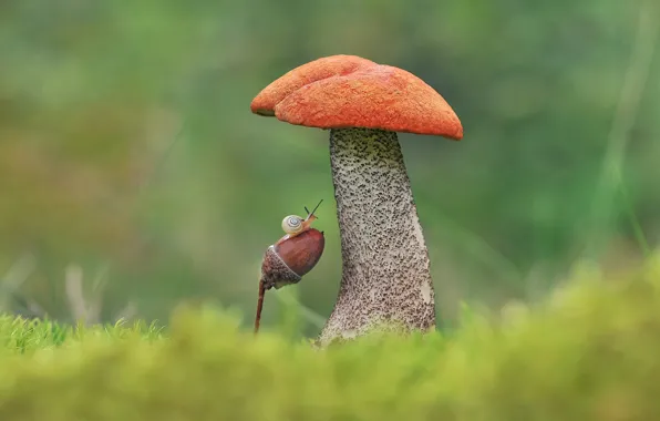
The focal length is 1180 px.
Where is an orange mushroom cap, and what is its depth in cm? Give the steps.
Position in the image: (357, 98)
Endpoints: (264, 89), (456, 115)
Apparent size = √((456 - 264)² + (115 - 89)²) = 194 px
Real size ≈ 7.3 cm
Depth = focal length × real size / apparent size = 1180 × 7.3 / 194 = 44.4 cm
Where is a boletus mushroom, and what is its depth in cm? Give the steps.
Position in the image: (370, 182)
Endpoints: (348, 55), (394, 324)
Apparent size = √((394 - 348)² + (324 - 55)²) = 273 px
Real size ≈ 11.0 cm
Depth = focal length × real size / apparent size = 1180 × 11.0 / 273 = 47.5 cm
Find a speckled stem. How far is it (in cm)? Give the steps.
Position in the image: (378, 237)
Endpoints: (367, 129), (384, 321)
Apparent size = √((384 - 367)² + (321 - 129)²) = 193 px
Real size ≈ 7.9 cm
Depth = focal length × real size / apparent size = 1180 × 7.9 / 193 = 48.3 cm
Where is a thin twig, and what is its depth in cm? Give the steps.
Position in the image: (259, 305)
Endpoints: (256, 334), (263, 278)
Apparent size = √((263 - 256)² + (334 - 278)²) = 56 px
Real size ≈ 2.2 cm
Depth = focal length × real size / apparent size = 1180 × 2.2 / 56 = 46.4 cm
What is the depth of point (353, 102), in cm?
43.5
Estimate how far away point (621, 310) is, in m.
0.300
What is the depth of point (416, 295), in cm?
47.9
